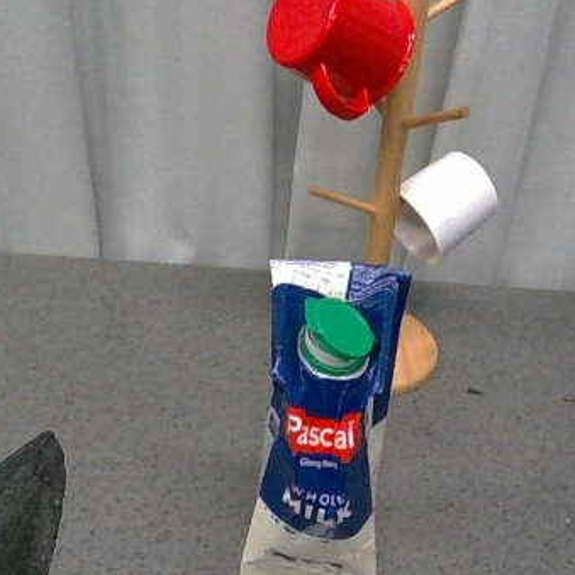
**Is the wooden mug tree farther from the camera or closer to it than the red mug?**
Farther.

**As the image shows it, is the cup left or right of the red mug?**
Right.

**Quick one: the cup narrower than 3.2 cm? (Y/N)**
N.

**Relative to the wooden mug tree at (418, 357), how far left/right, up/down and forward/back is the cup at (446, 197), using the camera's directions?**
Right by 0.8 cm, up by 12.3 cm, back by 6.8 cm.

